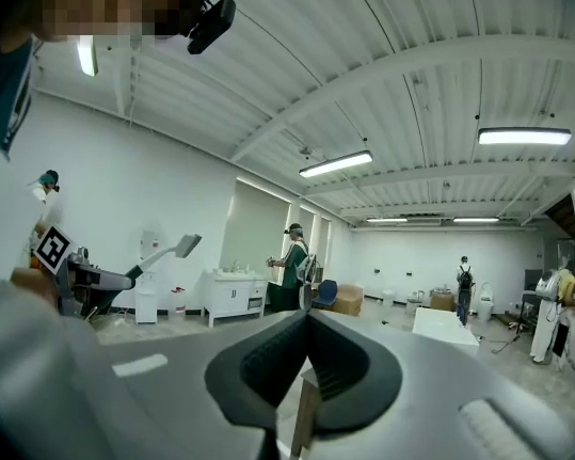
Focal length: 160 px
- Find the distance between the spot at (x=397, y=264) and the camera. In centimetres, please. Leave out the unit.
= 458
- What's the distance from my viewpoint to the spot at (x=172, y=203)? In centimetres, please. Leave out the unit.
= 237
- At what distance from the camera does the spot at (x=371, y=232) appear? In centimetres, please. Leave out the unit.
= 530
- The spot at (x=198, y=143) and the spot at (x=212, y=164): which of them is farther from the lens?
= spot at (x=212, y=164)
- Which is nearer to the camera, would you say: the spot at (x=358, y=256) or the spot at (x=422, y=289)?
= spot at (x=422, y=289)
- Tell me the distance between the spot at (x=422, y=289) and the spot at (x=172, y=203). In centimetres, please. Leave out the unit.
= 673
